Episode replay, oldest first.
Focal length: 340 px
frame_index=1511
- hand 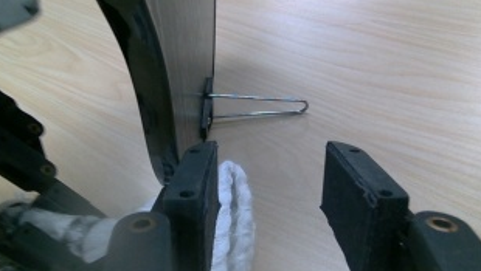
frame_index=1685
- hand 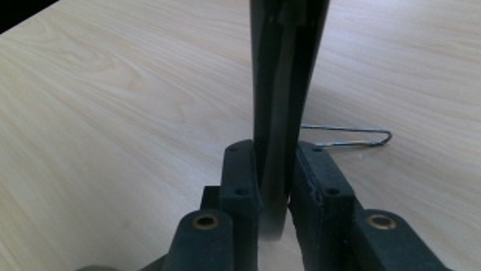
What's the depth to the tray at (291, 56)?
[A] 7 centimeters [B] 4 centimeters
A
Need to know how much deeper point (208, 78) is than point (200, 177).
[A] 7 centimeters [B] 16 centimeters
A
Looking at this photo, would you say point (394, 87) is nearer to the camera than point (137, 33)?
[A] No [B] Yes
B
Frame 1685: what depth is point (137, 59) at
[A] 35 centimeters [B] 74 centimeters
A
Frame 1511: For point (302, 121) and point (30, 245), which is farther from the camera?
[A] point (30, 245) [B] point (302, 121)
B
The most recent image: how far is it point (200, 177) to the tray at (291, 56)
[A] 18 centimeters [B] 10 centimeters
A
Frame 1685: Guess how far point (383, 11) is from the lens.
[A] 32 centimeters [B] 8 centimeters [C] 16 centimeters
A
